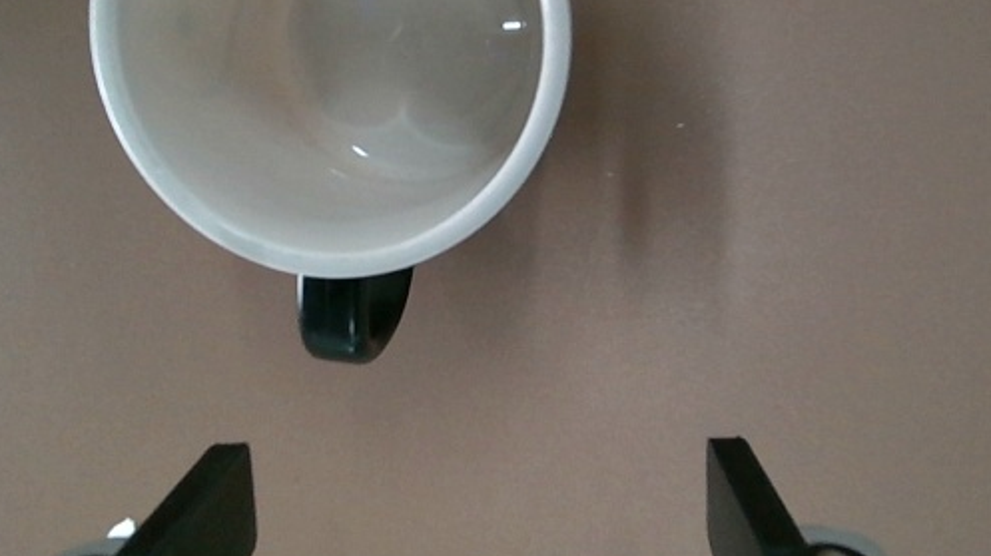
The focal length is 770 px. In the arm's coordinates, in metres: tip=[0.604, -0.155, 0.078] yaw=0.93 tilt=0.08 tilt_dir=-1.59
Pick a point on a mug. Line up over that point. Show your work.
Mug: pixel (331, 36)
Spot straight below the gripper: (512, 322)
Error right in the image ≈ -0.053 m
Error up in the image ≈ 0.088 m
Image right, in the arm's axes = (cos(yaw), sin(yaw)) = (cos(0.93), sin(0.93)) = (0.598, 0.802)
Image up, in the arm's axes = (-sin(yaw), cos(yaw)) = (-0.802, 0.598)
Move = error right · image right + error up · image up = -0.053 · (0.598, 0.802) + 0.088 · (-0.802, 0.598) = (-0.102, 0.010) m
Target = tip + move = (0.604, -0.155) + (-0.102, 0.010) = (0.502, -0.145) m
Distance to move = √((-0.102)² + 0.010²) = 0.102 m
Lined up to begin with (within 0.02 m)? 0.102 ≥ 0.02, so no
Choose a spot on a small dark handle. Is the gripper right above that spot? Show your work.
Small dark handle: pixel (349, 317)
Spot straight below the gripper: (512, 322)
Error right in the image ≈ -0.032 m
Error up in the image ≈ 0.022 m
Image right, in the arm's axes = (cos(yaw), sin(yaw)) = (cos(0.93), sin(0.93)) = (0.598, 0.802)
Image up, in the arm's axes = (-sin(yaw), cos(yaw)) = (-0.802, 0.598)
Move = error right · image right + error up · image up = -0.032 · (0.598, 0.802) + 0.022 · (-0.802, 0.598) = (-0.037, -0.013) m
Target = tip + move = (0.604, -0.155) + (-0.037, -0.013) = (0.567, -0.168) m
Distance to move = √((-0.037)² + (-0.013)²) = 0.039 m
Lined up (within 0.02 m)? 0.039 ≥ 0.02, so no
